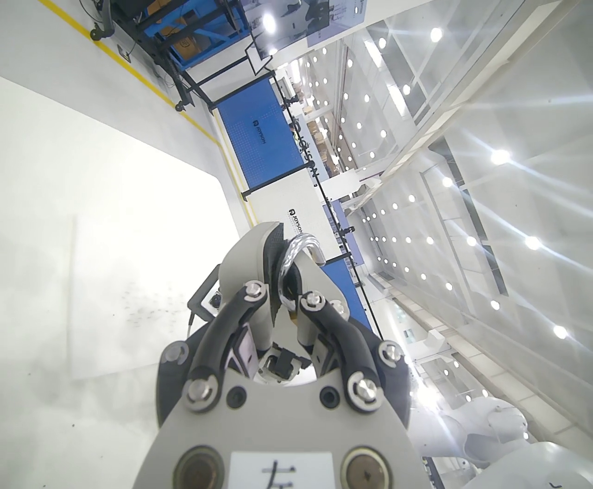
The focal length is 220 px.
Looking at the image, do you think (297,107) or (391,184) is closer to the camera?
(297,107)

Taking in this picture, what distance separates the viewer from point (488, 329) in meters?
4.432

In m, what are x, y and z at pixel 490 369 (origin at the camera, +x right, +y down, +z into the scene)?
(4.166, 2.577, 4.234)

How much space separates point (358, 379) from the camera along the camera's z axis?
2.44 inches

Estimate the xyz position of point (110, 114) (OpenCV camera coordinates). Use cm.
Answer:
(-112.9, -82.7, 132.6)

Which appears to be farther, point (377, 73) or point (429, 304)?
point (429, 304)

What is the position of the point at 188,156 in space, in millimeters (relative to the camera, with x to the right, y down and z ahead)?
(-989, -881, 2169)

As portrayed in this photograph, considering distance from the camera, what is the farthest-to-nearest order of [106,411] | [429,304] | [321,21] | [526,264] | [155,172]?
[429,304] → [526,264] → [321,21] → [155,172] → [106,411]

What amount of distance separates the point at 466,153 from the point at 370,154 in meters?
2.488

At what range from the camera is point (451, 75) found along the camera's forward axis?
127.95 inches

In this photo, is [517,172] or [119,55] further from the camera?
[517,172]

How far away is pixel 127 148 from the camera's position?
398mm

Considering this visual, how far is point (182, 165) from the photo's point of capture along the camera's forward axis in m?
0.574

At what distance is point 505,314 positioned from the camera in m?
4.081

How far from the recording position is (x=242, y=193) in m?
3.416

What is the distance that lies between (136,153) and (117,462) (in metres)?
0.476

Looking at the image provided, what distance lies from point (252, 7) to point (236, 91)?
153.5 centimetres

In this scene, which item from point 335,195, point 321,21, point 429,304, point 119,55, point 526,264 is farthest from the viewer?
point 429,304

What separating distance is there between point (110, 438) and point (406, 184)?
629.9 cm

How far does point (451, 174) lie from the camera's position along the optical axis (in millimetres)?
4238

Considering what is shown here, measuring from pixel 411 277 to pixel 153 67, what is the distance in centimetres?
716.6

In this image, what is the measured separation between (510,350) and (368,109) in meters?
6.011

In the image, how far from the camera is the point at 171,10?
5.750 ft
